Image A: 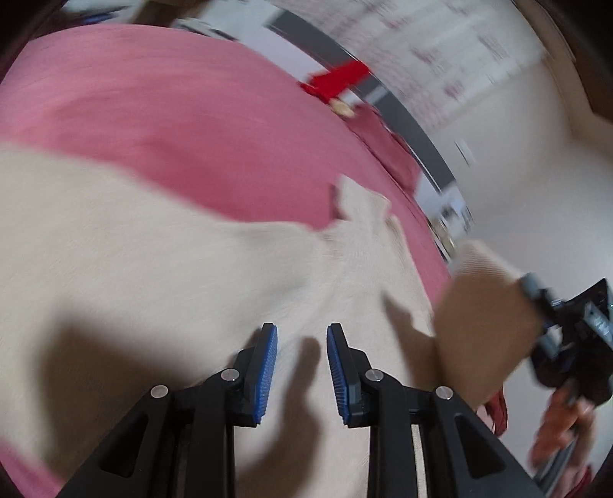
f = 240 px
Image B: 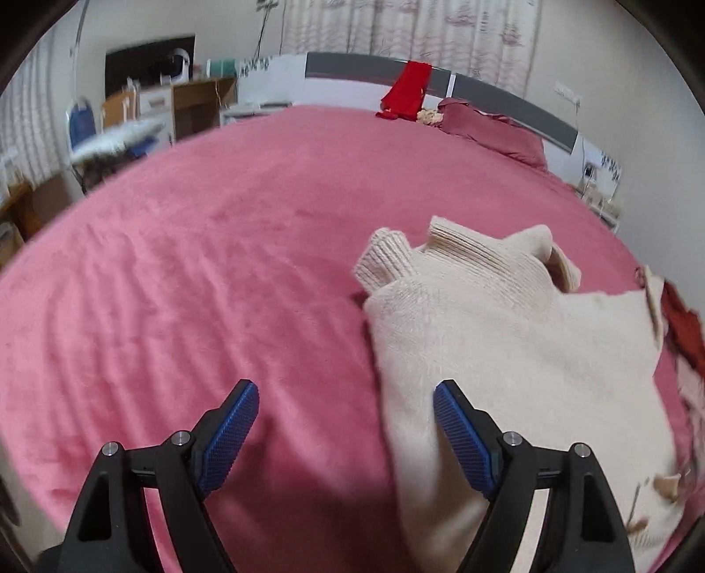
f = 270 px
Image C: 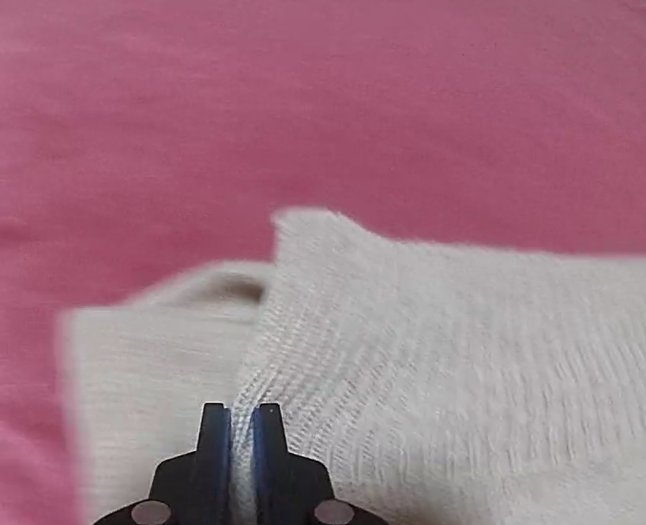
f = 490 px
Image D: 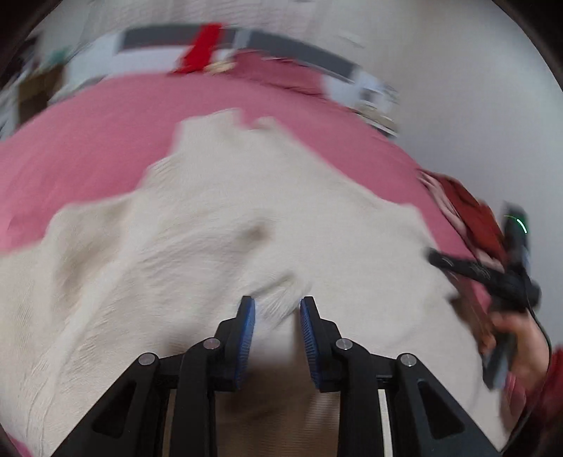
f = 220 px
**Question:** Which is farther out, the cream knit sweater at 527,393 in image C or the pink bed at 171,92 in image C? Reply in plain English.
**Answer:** Between the pink bed at 171,92 in image C and the cream knit sweater at 527,393 in image C, the one that lies farther from the camera is the pink bed.

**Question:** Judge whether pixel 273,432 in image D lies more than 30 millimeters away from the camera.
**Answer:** Yes

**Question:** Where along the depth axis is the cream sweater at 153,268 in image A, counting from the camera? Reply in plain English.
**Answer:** Looking through the camera, the cream sweater at 153,268 in image A is about 94 millimeters away.

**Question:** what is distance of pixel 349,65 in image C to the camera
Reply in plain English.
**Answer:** From the lens, pixel 349,65 in image C is about 285 millimeters away.

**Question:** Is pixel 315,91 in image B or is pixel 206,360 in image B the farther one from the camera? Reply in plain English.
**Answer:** Looking at pixel 315,91 in image B and pixel 206,360 in image B, the one further back is pixel 315,91 in image B.

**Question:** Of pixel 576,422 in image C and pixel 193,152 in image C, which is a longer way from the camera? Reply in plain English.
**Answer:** Between pixel 193,152 in image C and pixel 576,422 in image C, the one that lies farther from the camera is pixel 193,152 in image C.

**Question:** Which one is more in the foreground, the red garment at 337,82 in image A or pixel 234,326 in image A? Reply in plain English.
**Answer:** Measured from the camera, the closer of the red garment at 337,82 in image A and pixel 234,326 in image A is pixel 234,326 in image A.

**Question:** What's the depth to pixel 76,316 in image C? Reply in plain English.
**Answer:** The range from the camera to pixel 76,316 in image C is 145 millimeters.

